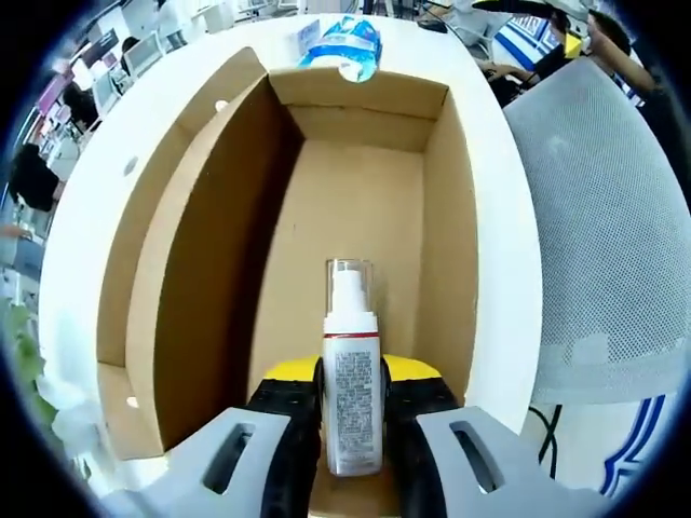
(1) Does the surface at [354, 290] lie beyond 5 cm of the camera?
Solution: Yes
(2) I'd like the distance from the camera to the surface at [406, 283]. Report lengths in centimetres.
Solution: ~18.3 cm
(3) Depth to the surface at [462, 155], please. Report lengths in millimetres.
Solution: ~119 mm
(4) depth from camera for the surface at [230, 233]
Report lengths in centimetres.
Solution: ~14.5 cm
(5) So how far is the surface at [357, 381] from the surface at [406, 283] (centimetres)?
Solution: ~10.5 cm
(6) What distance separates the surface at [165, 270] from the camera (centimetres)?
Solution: ~8.9 cm
